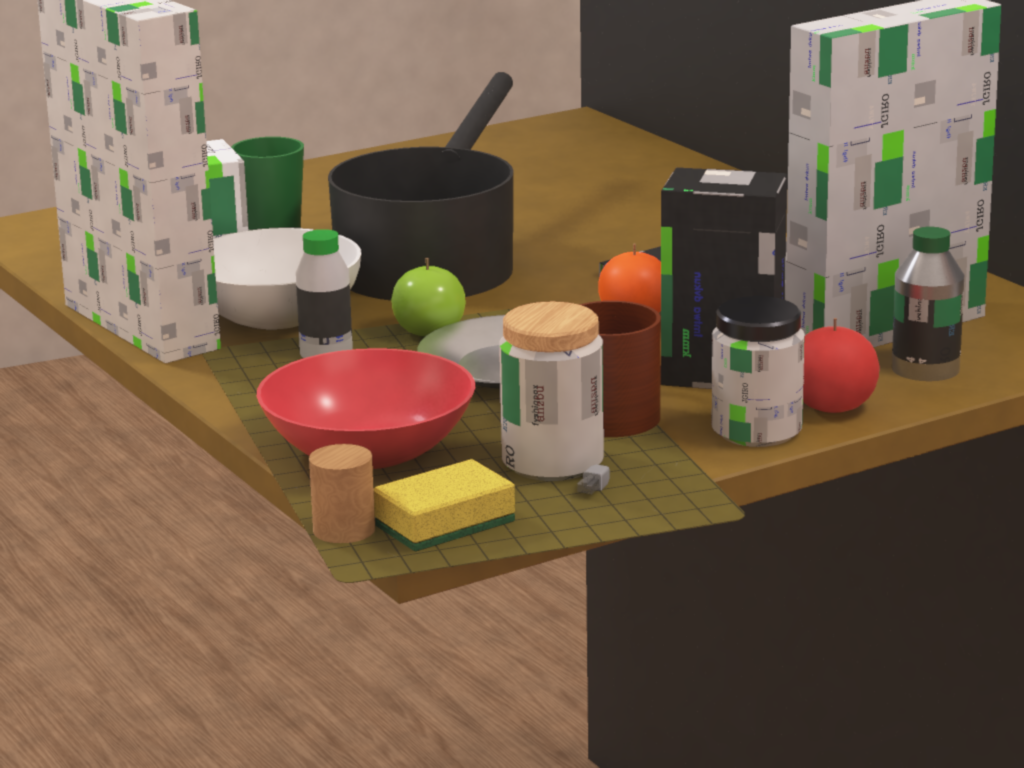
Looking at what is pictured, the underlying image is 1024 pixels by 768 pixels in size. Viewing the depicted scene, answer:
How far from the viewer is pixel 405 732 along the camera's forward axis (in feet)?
10.645

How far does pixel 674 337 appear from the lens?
6.710 ft

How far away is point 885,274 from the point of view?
6.936ft

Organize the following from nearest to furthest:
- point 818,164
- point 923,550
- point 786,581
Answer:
1. point 818,164
2. point 923,550
3. point 786,581

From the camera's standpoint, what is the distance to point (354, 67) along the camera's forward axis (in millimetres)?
4538

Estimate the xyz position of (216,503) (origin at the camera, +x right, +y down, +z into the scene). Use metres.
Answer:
(-0.460, 0.186, 3.913)

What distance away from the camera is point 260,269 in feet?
7.484

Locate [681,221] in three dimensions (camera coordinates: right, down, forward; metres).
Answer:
(0.135, -0.130, 2.007)

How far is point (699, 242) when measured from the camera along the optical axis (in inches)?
79.11

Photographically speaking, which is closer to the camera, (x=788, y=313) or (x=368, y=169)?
(x=788, y=313)

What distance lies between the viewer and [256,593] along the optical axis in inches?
142.61

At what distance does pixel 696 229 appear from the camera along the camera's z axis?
2.006 m

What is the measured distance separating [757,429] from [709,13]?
0.785m

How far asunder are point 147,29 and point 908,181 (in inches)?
25.15

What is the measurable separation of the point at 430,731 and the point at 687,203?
55.15 inches

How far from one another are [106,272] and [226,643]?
1.378 meters

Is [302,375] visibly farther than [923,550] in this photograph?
No
